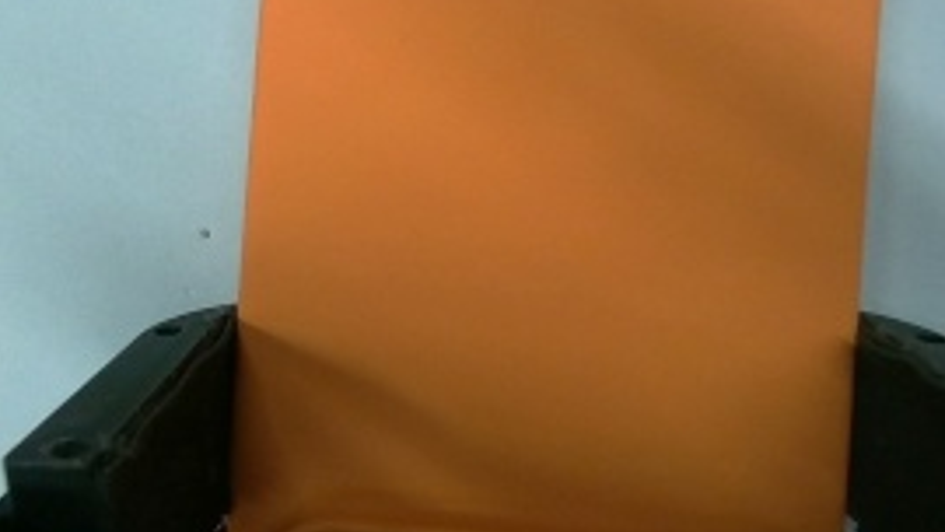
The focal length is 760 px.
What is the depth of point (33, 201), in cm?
10.2
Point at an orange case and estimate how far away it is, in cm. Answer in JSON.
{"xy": [568, 47], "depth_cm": 8.1}
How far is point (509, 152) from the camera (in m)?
0.081
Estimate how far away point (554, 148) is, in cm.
8.1
